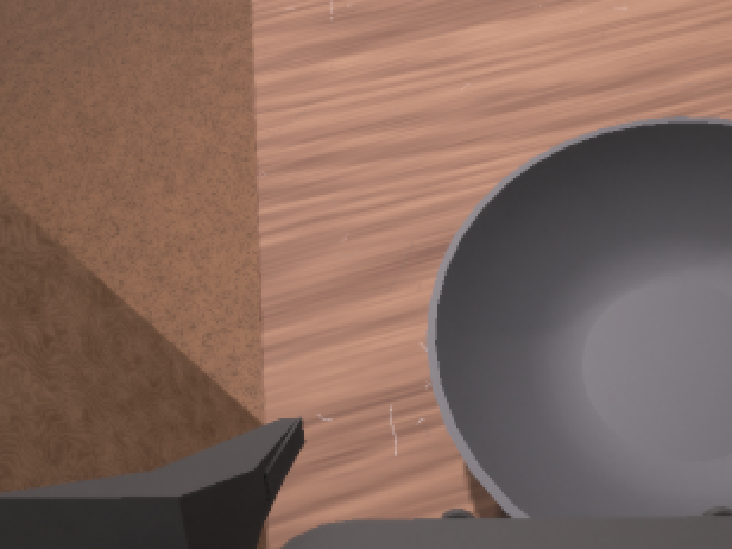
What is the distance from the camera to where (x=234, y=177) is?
1.805 meters

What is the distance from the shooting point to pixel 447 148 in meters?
0.328

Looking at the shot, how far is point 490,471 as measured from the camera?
186mm

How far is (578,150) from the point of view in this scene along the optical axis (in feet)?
0.810

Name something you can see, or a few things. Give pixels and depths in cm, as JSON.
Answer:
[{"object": "bowl", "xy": [699, 324], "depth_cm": 23.0}]

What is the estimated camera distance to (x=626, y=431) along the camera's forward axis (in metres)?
0.216

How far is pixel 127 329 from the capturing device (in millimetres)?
914

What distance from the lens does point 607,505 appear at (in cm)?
19.4

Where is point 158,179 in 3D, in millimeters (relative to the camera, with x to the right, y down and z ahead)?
(-507, -238, 1875)

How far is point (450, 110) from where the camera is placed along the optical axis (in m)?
0.343
